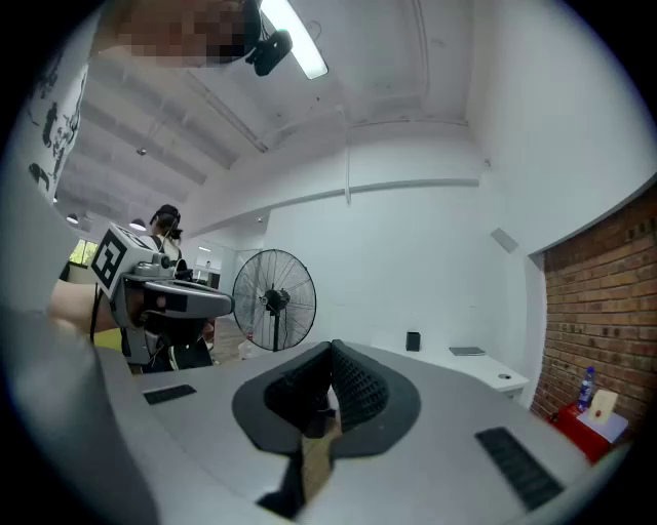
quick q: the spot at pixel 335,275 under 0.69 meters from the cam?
no
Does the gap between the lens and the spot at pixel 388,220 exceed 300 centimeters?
no
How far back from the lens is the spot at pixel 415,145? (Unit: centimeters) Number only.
138.6
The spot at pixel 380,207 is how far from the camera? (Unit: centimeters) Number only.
143.8
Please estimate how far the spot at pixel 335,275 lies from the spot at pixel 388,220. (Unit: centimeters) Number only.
71.6
